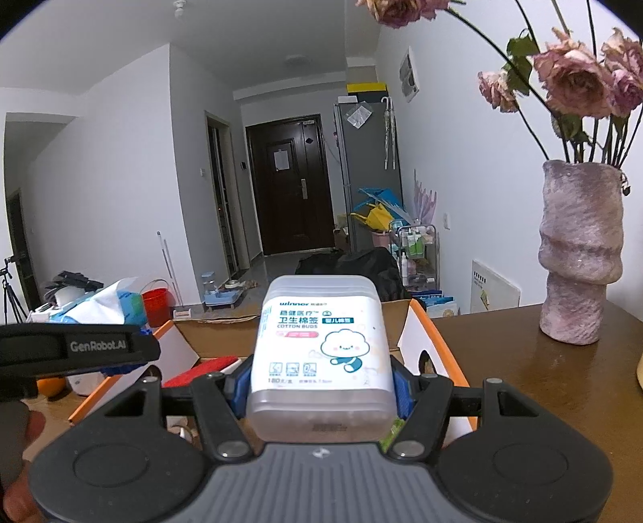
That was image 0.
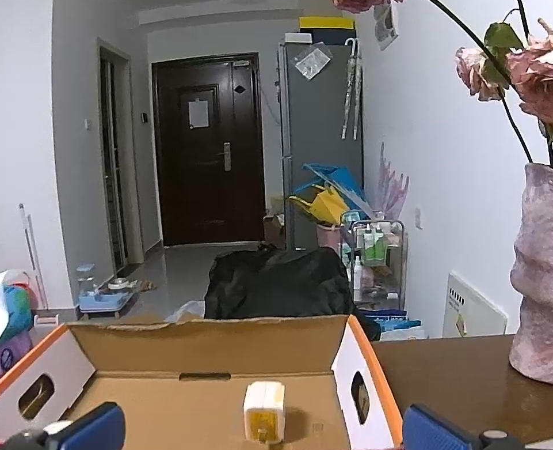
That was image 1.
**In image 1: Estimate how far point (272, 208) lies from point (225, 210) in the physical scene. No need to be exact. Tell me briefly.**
Just about 0.5 m.

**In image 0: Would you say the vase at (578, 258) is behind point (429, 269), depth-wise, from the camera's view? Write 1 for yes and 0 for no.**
0

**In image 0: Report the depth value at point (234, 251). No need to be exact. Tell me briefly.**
3.8 m.

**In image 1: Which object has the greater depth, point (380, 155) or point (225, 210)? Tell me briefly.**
Point (225, 210), I'd say.

